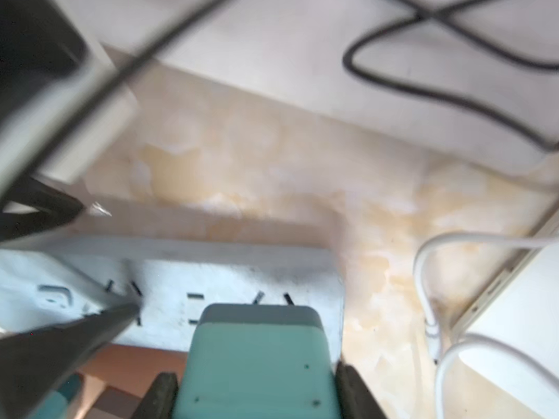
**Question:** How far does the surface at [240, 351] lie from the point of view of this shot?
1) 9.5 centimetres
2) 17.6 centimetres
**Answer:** 1)

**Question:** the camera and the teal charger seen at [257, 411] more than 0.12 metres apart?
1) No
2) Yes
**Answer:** 1)

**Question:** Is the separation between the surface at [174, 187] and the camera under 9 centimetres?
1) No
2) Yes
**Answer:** 1)

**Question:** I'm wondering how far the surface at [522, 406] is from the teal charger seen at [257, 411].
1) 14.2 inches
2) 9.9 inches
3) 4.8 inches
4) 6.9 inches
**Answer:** 4)

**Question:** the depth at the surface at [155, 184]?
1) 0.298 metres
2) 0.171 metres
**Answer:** 2)

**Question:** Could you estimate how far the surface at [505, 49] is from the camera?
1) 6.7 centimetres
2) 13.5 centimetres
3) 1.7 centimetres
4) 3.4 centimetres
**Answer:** 2)

